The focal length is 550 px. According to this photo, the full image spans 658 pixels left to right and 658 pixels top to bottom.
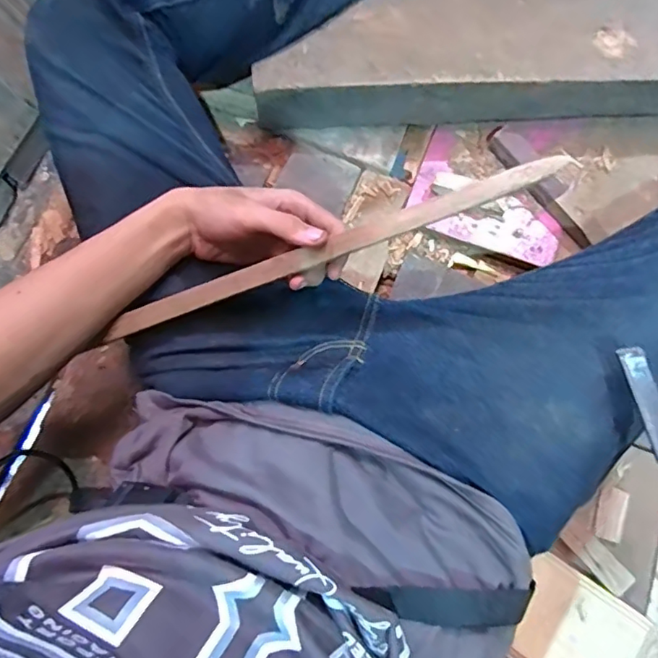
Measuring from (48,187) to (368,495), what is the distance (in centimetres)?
53.9

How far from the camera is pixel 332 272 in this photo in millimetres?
414

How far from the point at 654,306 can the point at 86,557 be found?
462mm

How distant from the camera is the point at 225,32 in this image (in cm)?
55.8

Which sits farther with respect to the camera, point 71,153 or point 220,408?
point 71,153

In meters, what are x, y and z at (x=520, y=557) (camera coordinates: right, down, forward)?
(0.138, 0.165, 0.397)

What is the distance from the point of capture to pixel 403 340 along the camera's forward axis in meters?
0.46

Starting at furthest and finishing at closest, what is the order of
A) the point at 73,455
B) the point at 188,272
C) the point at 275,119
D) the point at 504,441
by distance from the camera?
the point at 275,119 > the point at 73,455 > the point at 188,272 > the point at 504,441

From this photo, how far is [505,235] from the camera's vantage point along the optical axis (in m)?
0.67

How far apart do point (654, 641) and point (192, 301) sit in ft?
1.85

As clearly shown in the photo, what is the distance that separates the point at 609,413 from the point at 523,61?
40.0cm

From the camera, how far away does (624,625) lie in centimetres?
53.0

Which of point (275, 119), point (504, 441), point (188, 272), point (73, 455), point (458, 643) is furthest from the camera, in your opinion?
point (275, 119)

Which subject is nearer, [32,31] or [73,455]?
[32,31]

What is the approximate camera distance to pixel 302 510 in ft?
1.13

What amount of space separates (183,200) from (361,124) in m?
0.32

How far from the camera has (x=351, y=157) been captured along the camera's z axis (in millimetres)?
671

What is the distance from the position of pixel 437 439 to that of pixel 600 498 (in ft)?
0.99

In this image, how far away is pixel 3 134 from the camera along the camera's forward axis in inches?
24.03

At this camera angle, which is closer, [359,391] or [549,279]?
[359,391]

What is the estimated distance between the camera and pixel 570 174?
677 millimetres

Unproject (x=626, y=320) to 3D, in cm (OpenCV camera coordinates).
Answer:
(24.7, -0.7, 45.8)

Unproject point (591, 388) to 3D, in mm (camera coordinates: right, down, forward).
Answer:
(207, 47, 435)
